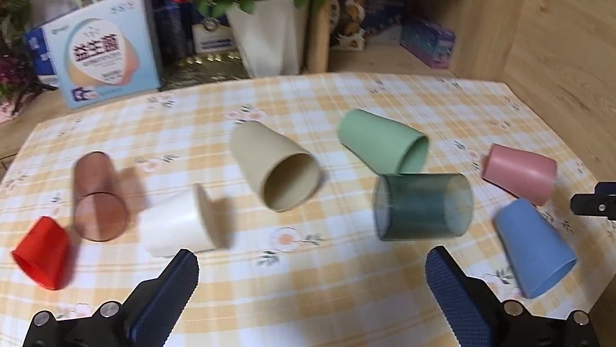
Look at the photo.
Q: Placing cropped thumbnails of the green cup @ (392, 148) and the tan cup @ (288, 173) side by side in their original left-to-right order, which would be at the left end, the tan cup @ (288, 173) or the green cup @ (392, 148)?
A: The tan cup.
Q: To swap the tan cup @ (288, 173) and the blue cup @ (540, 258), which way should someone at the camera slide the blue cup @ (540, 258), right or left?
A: Left.
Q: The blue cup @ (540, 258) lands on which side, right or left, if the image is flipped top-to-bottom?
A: Right.
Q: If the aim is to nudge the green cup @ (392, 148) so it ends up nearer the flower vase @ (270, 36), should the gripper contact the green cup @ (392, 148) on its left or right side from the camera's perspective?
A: Right.
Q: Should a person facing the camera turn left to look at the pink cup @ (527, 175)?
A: Yes.
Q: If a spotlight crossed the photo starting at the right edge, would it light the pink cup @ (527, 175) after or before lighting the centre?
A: Before.
